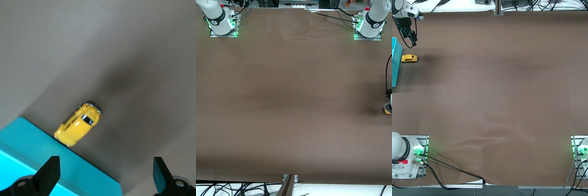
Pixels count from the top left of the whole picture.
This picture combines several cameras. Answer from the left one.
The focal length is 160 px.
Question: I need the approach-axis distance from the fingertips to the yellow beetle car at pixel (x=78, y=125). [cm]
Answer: 14.0

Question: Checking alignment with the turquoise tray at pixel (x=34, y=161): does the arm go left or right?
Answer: left

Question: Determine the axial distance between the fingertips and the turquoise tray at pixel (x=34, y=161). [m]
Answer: 0.094

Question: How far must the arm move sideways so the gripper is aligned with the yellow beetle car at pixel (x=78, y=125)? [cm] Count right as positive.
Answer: -6.5

